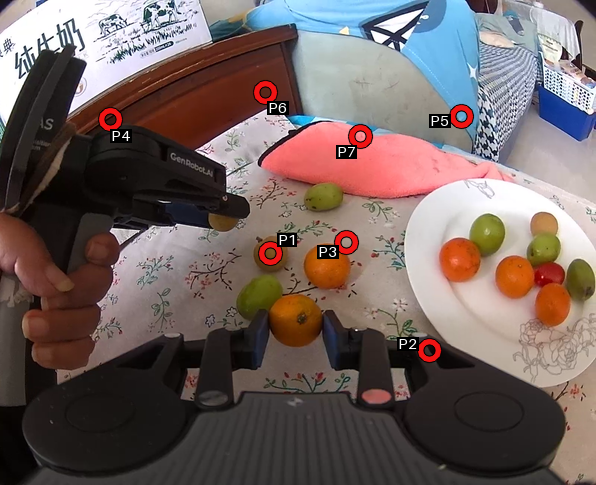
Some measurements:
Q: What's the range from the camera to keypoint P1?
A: 217 mm.
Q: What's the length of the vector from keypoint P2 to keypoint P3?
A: 159 mm.
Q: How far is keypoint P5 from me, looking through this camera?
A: 287 mm.
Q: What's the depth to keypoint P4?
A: 264 mm.
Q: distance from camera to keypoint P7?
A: 311 mm.
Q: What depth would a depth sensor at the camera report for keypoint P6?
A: 412 mm.
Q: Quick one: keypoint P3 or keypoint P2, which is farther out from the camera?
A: Keypoint P3.
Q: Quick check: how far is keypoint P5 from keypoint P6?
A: 311 mm.
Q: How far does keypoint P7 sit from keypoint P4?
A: 317 mm.
